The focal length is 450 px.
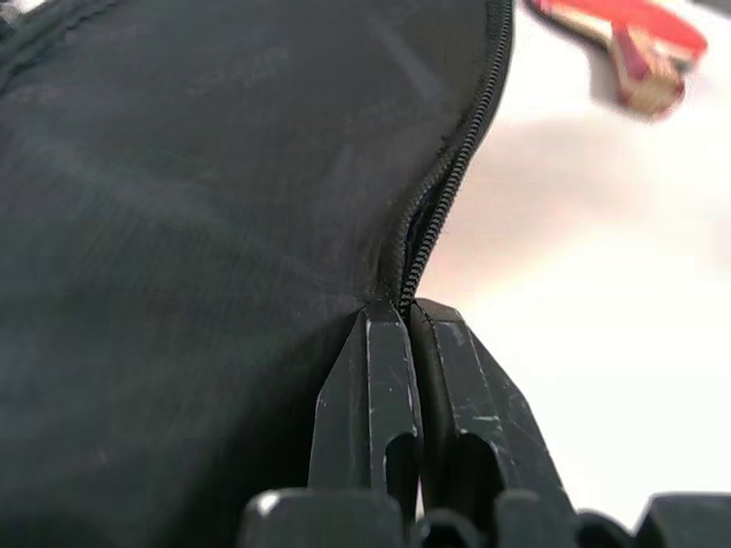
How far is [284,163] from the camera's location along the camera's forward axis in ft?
0.417

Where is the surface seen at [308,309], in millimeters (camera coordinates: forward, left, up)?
(101, 12, -8)

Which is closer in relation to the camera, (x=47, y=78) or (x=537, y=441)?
(x=537, y=441)

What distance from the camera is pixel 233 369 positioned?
0.091 metres

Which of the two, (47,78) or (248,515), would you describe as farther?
(47,78)

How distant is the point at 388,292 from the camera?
10.1cm

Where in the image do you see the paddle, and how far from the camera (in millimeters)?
(623,34), 299 millimeters

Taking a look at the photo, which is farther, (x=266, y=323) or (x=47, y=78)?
(x=47, y=78)

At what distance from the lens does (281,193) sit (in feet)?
0.396

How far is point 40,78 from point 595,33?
0.332 metres

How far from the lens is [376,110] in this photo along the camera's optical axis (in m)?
0.139

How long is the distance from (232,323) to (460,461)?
56 mm

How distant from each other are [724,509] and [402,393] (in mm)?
40

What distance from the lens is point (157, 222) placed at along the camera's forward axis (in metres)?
0.111

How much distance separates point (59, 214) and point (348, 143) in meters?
0.077

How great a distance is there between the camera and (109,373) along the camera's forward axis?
0.091 m

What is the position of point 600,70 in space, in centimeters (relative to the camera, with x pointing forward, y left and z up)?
(29.5, -15.7, 13.7)

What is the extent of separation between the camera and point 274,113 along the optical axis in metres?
0.139
